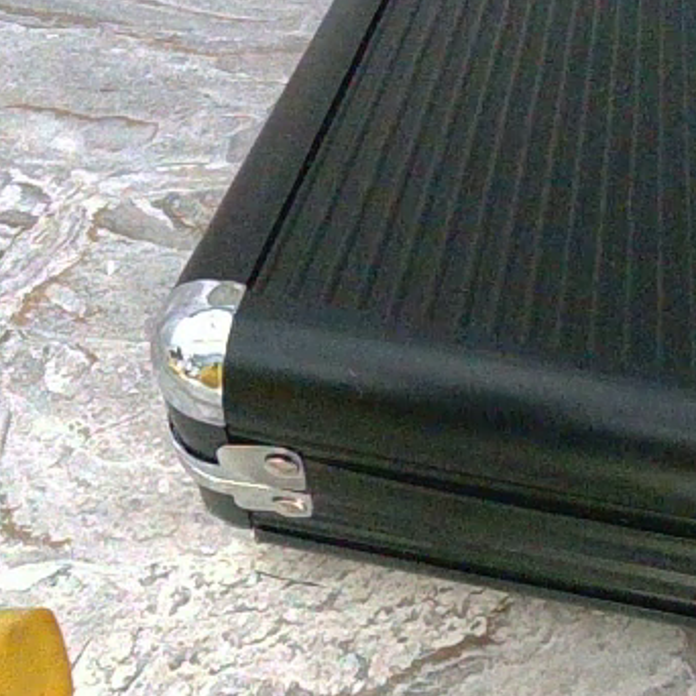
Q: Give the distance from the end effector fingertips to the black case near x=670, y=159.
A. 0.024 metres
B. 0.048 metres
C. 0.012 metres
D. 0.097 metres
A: D
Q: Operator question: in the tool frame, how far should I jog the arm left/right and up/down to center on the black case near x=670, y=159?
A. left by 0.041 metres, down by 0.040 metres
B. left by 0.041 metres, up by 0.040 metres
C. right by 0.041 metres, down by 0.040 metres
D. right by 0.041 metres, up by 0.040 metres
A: D
